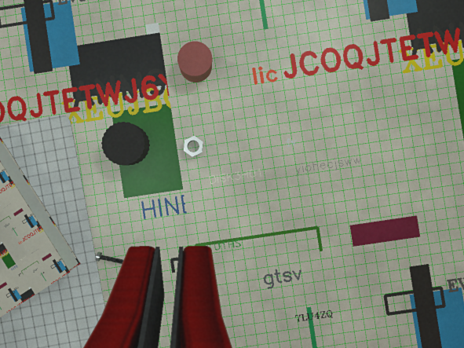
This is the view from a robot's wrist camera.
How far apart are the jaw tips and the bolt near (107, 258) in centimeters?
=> approximately 27.3 centimetres
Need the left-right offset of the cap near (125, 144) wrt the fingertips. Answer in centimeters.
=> left: 6.9 centimetres
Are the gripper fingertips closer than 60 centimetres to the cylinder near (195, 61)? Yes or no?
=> yes
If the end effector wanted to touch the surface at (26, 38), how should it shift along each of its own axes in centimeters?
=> left: 18.4 centimetres / up: 1.4 centimetres / forward: 30.6 centimetres
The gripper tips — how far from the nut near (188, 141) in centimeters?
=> approximately 24.9 centimetres
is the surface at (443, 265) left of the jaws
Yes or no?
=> no
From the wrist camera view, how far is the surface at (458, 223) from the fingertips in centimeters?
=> approximately 37.5 centimetres
